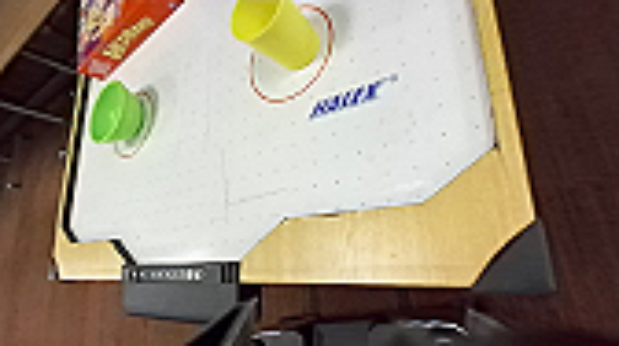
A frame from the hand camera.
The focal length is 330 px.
Q1. How far would I have to move to get from the surface at (602, 252) to the surface at (587, 182) in a straight line in millimetres?
A1. 159

Q2. the surface at (602, 285) vs the surface at (79, 237), which is further away
A2. surface at (602, 285)

Q3. If you measured from the camera, would the surface at (326, 196) or the surface at (587, 182) be closer?
A3. surface at (326, 196)

Q4. Does the surface at (488, 104) fall at a range of less than 500 mm from the camera? Return a boolean.
A4. true

Q5. Based on this photo, what's the distance between the surface at (602, 285) and the surface at (193, 211) in millimetres?
A5. 869

Q6. In terms of distance to the camera, which is greater: the surface at (602, 252) or the surface at (193, 211)?
A6. surface at (602, 252)

